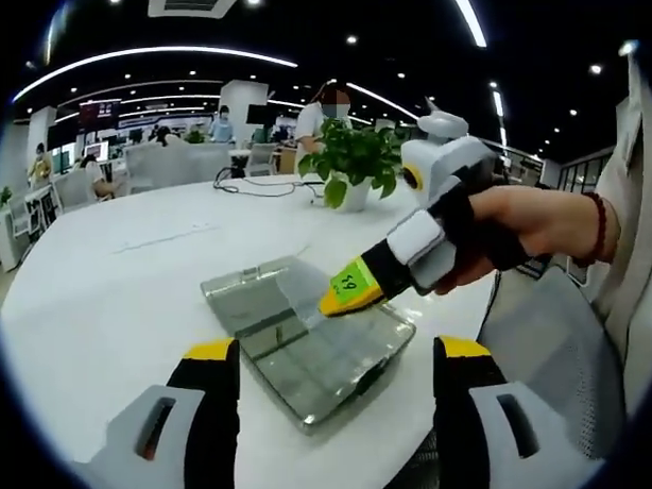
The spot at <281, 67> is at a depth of 3803 millimeters.
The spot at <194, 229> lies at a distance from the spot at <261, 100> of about 5483 millimeters.
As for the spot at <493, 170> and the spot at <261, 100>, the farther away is the spot at <261, 100>.
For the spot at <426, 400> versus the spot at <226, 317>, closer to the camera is the spot at <426, 400>.
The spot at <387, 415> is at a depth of 168 millimeters.
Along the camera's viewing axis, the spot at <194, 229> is 490 millimeters out.
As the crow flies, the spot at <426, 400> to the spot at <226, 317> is 244 millimeters.
